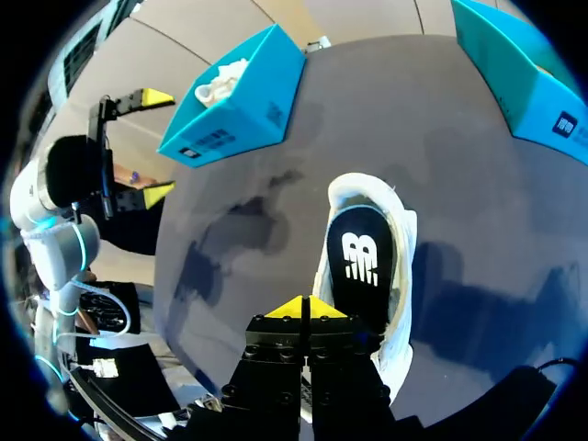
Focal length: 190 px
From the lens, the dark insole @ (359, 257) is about 0.152 meters away.
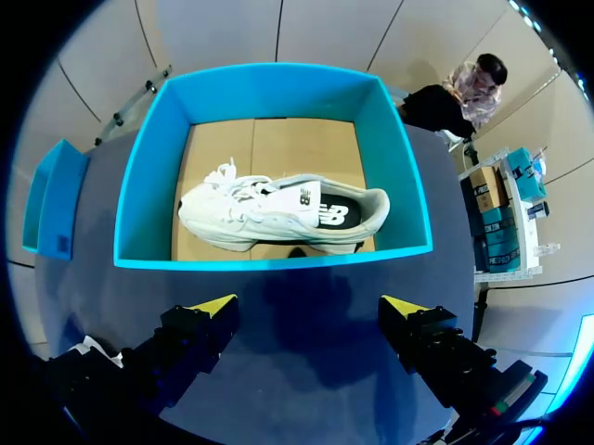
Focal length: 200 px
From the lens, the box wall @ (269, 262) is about 0.166 meters away.
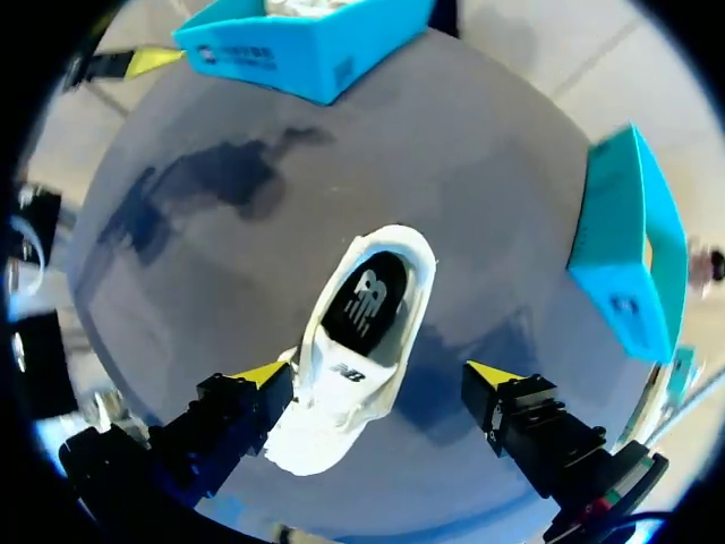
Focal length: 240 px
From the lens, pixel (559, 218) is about 0.277 meters away.
